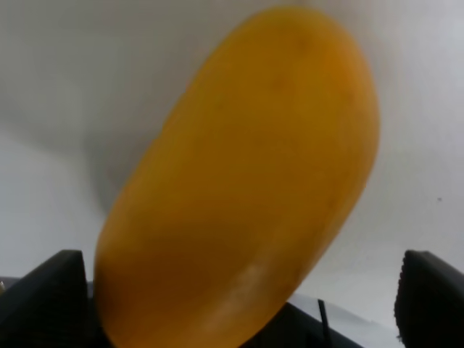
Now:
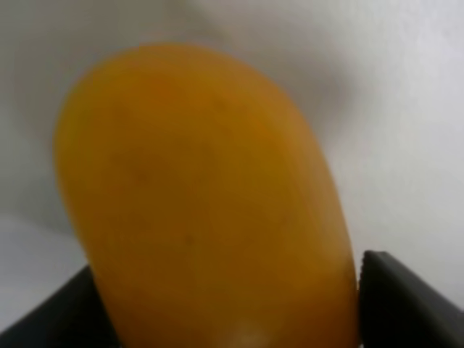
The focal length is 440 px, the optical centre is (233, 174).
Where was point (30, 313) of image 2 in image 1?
on the gripper
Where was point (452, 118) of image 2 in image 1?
out of view
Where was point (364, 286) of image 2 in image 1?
on the gripper
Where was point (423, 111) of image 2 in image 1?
out of view
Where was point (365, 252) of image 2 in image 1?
on the gripper
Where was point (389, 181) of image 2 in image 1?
out of view
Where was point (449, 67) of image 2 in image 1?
out of view
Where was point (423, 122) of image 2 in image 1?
out of view
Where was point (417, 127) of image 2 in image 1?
out of view
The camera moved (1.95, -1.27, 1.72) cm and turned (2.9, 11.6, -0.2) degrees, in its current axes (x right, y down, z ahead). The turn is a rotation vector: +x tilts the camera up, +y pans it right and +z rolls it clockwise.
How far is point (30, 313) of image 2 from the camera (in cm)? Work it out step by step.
In image 1: it moves with the camera, so can't triangulate
Estimated depth ≈ 8.7 cm
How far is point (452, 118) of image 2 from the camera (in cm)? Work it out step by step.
In image 1: out of view, so can't triangulate
Estimated depth ≈ 12.9 cm
